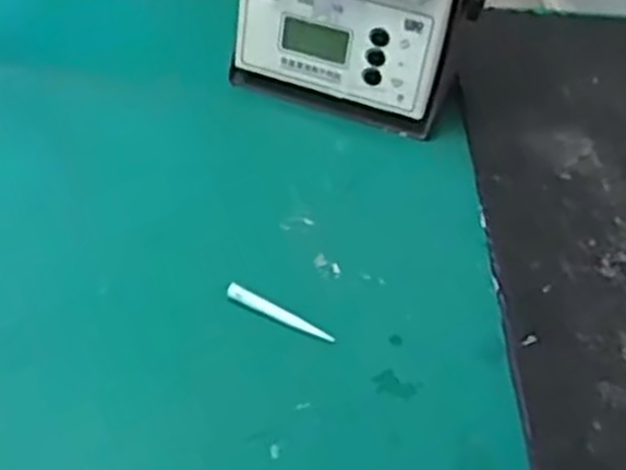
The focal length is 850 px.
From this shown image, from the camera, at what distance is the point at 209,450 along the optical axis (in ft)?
1.470

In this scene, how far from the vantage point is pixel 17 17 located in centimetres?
70.2

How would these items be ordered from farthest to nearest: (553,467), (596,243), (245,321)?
(596,243), (245,321), (553,467)

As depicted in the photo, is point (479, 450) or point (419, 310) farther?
point (419, 310)

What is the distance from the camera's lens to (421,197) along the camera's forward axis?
58.7 cm

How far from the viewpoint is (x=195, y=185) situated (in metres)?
0.569

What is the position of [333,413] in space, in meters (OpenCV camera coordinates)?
(0.010, 0.096, 0.475)

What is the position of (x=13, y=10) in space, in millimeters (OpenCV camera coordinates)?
(-262, -196, 710)

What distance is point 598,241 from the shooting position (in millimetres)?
578

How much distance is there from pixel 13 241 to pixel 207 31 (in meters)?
0.254

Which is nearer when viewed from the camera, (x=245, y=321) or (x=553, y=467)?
(x=553, y=467)

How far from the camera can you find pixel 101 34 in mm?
692

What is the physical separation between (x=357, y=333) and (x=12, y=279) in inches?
8.25

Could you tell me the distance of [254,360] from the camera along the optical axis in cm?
49.1

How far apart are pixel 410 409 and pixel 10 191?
29.3cm

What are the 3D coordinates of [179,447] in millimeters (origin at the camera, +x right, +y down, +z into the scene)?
(-70, 109, 446)

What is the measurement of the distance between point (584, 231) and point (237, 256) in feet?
0.760

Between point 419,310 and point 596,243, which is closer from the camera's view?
point 419,310

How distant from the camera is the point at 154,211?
1.813 feet

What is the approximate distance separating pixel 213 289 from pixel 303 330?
6.1 centimetres

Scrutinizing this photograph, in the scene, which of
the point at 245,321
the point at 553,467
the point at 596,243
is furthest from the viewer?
the point at 596,243

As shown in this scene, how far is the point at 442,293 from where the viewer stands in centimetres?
53.5

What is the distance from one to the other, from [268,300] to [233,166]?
113 mm
